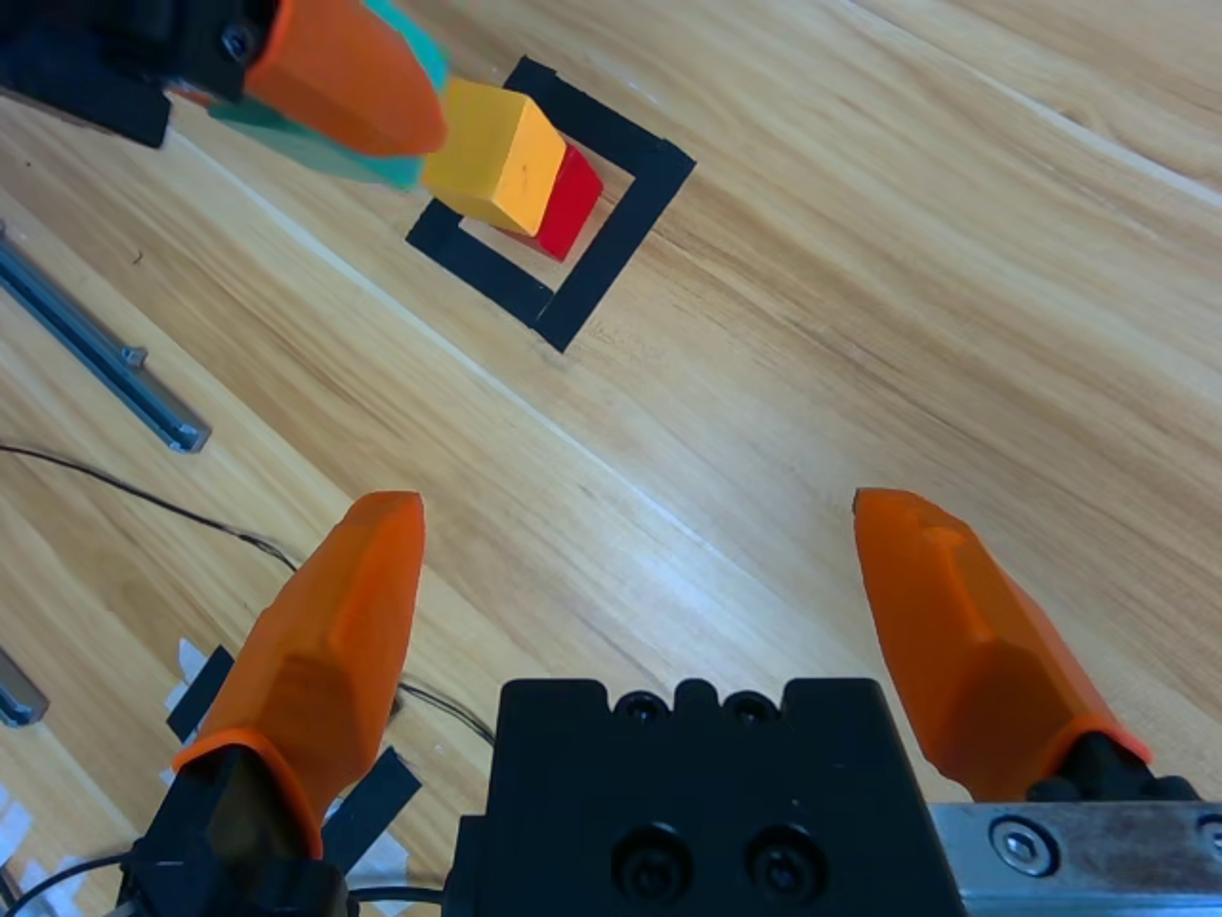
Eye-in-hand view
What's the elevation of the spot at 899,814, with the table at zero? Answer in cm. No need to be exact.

25 centimeters

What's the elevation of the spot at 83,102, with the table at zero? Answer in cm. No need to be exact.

22 centimeters

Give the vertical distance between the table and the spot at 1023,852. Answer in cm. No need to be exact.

24 centimeters

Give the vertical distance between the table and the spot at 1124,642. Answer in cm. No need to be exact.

0 centimeters

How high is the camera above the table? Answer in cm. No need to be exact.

32 centimeters

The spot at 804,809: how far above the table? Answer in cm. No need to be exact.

25 centimeters

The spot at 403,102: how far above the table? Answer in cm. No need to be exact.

16 centimeters

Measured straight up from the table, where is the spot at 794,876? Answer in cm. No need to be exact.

25 centimeters

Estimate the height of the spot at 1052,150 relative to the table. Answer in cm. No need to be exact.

0 centimeters

